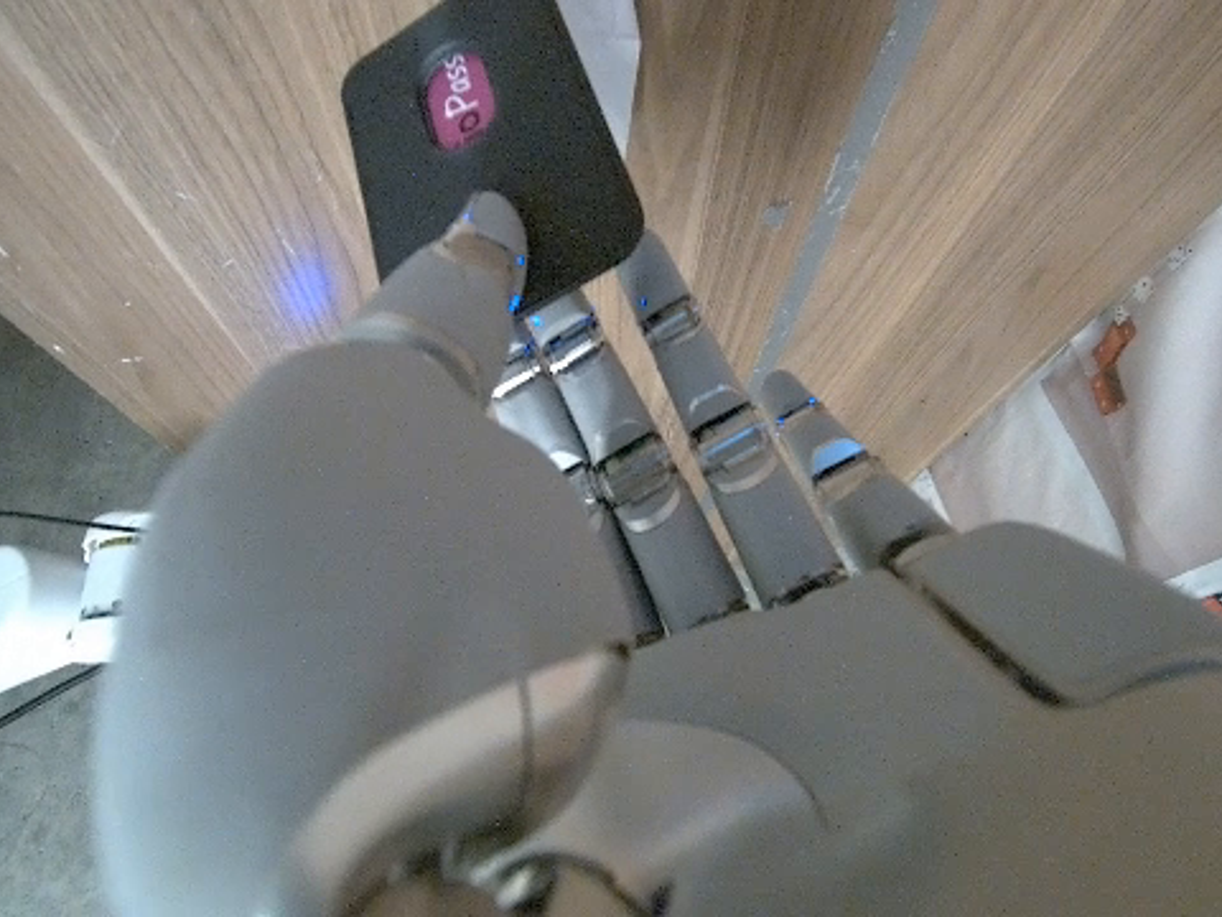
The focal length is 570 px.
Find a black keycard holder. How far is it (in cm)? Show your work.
Location: (490, 141)
Endpoints: (365, 207), (600, 109)
Size in pixels = √((600 − 365)² + (207 − 109)²) = 255 px
Real size ≈ 6.1 cm
Distance from the camera = focal length × real size ÷ size in pixels = 570 × 6.1 ÷ 255 = 13.6 cm
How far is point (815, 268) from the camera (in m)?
0.36
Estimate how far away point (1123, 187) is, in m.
0.34
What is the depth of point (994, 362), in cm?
48.0
